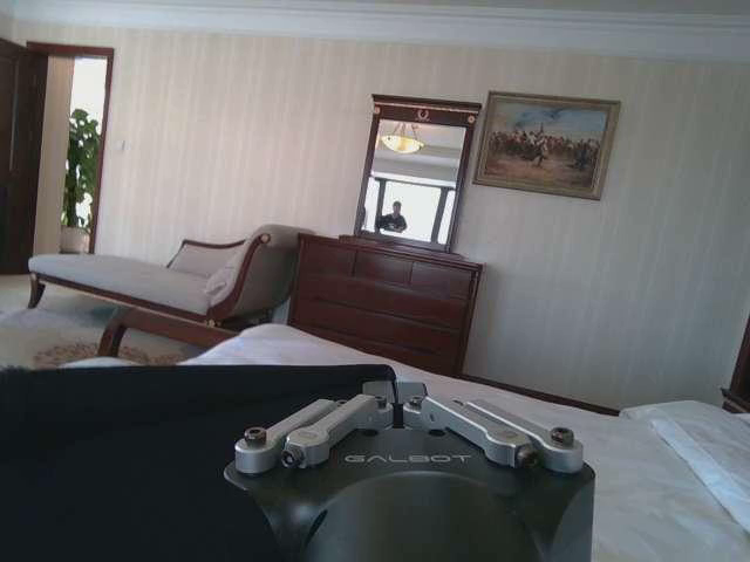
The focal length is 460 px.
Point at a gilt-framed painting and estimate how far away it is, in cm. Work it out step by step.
Pixel: (547, 144)
Endpoints: (480, 134), (608, 151)
Apparent size = sqrt((608 - 480)^2 + (151 - 134)^2) = 129 px
Real size ≈ 80.5 cm
Depth = focal length * real size / apparent size = 460 * 80.5 / 129 = 287.1 cm
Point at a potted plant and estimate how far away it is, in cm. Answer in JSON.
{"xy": [81, 176], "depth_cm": 454.6}
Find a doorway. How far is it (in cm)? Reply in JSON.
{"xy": [72, 153], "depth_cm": 456.7}
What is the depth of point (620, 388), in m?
2.961
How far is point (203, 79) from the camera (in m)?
3.621
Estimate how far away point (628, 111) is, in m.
2.837
